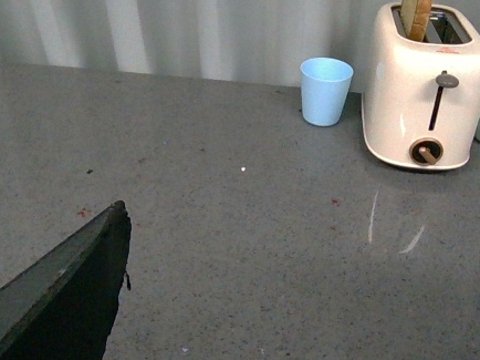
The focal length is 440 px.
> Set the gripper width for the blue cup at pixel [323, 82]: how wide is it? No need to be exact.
0.07 m
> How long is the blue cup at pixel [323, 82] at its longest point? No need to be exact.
0.11 m
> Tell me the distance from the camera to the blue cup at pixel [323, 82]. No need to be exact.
0.61 m
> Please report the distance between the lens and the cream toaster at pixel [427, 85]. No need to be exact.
0.50 m
